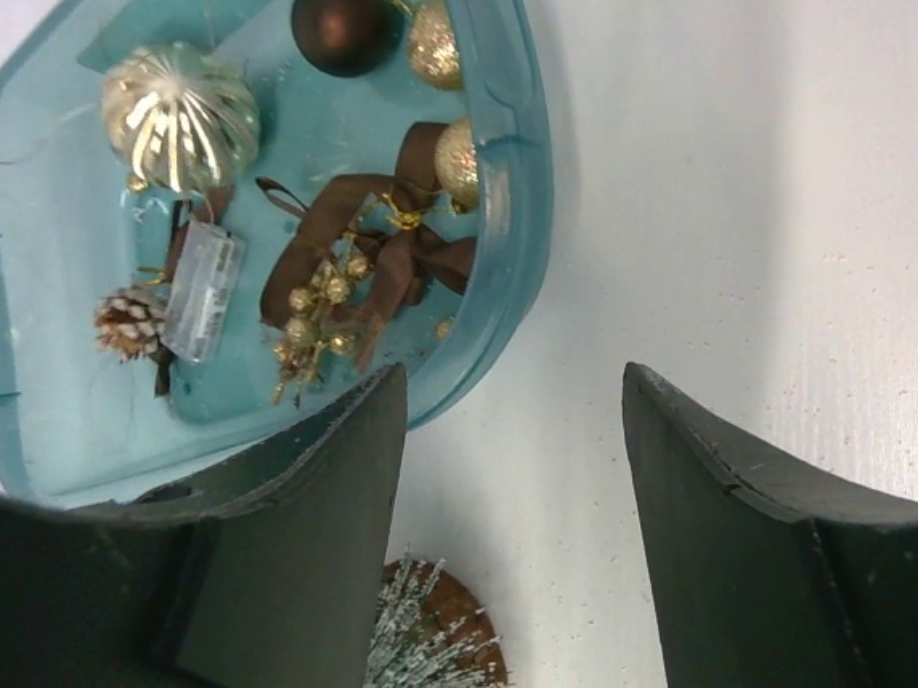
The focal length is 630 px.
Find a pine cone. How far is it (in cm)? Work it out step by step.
Pixel: (130, 315)
Endpoints: (122, 289), (137, 356)
Apparent size = √((137 − 122)² + (356 − 289)²) = 69 px
True size ≈ 4.2 cm
Distance = focal length × true size / apparent size = 630 × 4.2 / 69 = 38.3 cm
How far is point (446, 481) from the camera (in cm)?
29.5
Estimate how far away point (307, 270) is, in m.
0.314
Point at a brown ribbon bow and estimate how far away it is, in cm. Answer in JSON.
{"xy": [408, 255], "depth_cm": 28.0}
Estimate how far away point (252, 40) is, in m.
0.347
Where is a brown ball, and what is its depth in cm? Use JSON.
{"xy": [344, 21], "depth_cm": 28.7}
